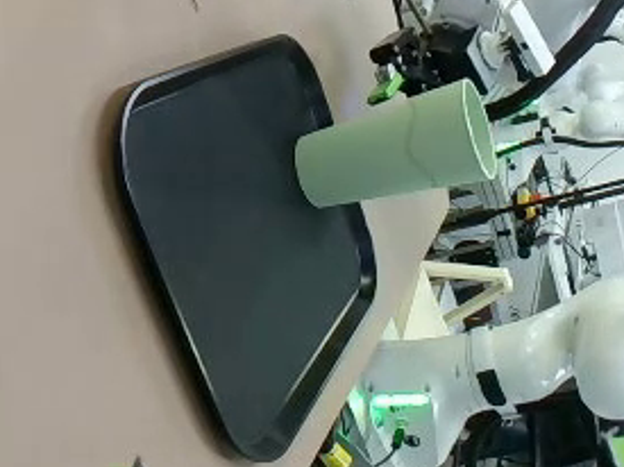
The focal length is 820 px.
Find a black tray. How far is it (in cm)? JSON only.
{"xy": [262, 275], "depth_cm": 59.4}
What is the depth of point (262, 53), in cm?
66.7
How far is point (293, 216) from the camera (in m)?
0.673
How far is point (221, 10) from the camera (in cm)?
63.5
